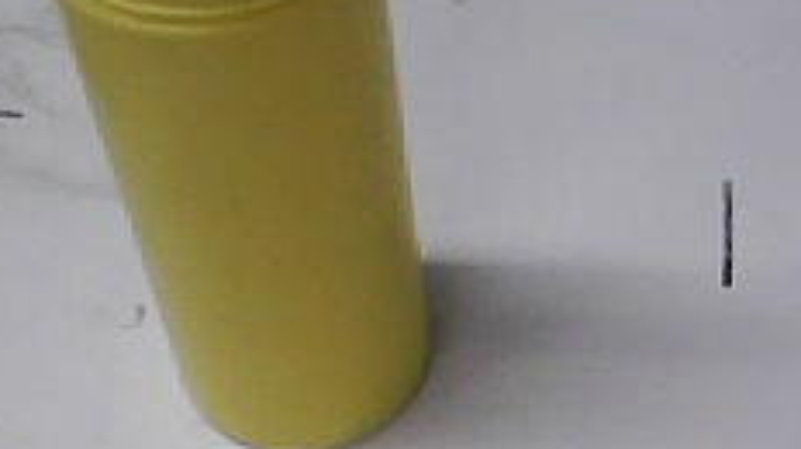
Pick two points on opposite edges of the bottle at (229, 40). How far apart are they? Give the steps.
Physical size ~ 5.8 cm
Edges: (83, 77), (384, 1)
Size in pixels = sqrt((384 - 83)**2 + (77 - 1)**2) = 310 px
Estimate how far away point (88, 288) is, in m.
0.447
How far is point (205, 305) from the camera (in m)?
0.374
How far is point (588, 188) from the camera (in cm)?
47.2
